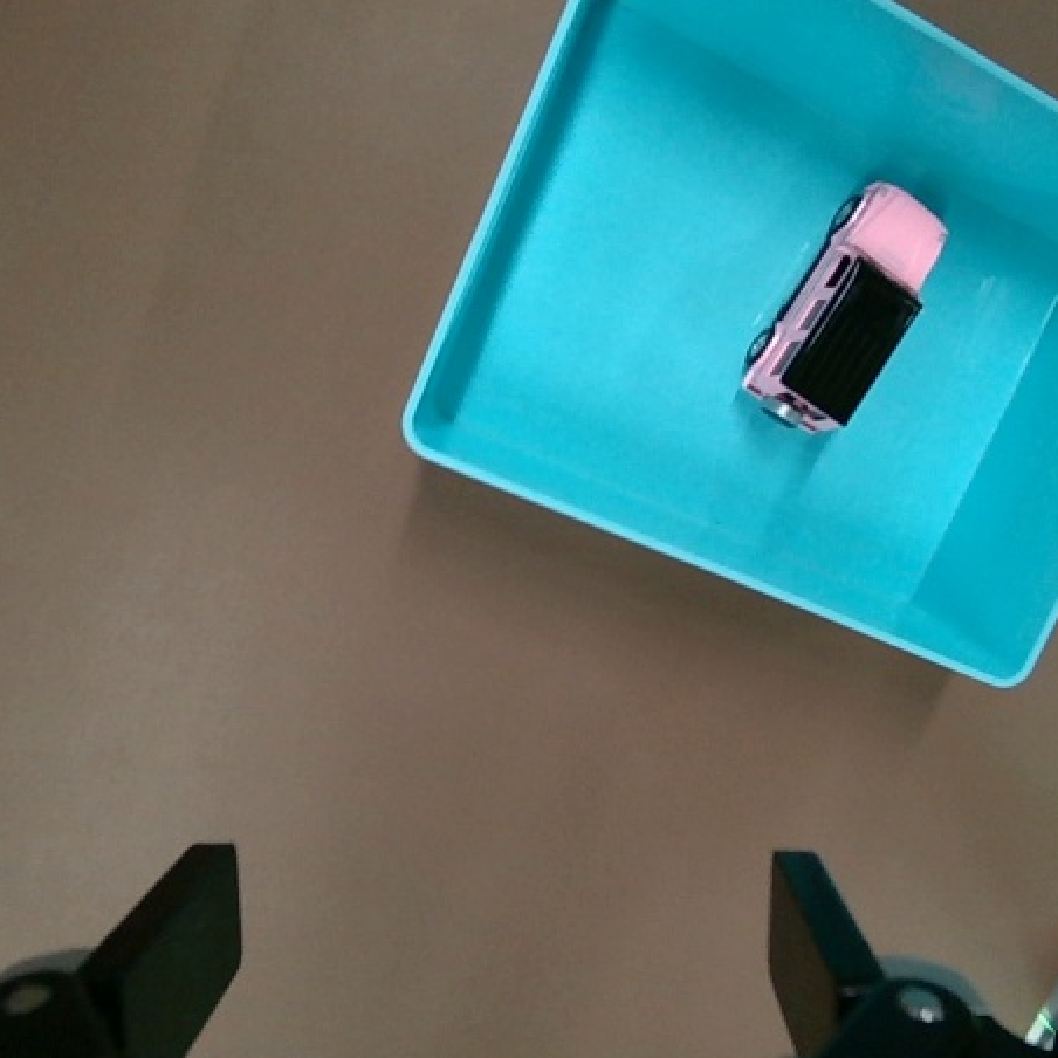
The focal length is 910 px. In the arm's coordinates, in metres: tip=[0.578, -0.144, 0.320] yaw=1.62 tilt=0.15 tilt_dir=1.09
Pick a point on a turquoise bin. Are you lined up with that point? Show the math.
Turquoise bin: pixel (710, 111)
Where the gripper would land: (468, 537)
Error right in the image: about 0.128 m
Error up in the image: about 0.214 m
Image right, in the arm's axes = (cos(yaw), sin(yaw)) = (cos(1.62), sin(1.62)) = (-0.049, 0.999)
Image up, in the arm's axes = (-sin(yaw), cos(yaw)) = (-0.999, -0.049)
Move = error right * image right + error up * image up = 0.128 * (-0.049, 0.999) + 0.214 * (-0.999, -0.049) = (-0.220, 0.117) m
New position = tip + move = (0.578, -0.144) + (-0.220, 0.117) = (0.358, -0.027) m
Length of the move = sqrt((-0.220)^2 + 0.117^2) = 0.249 m
Lined up (within 0.02 m)? 0.249 >= 0.02, so no
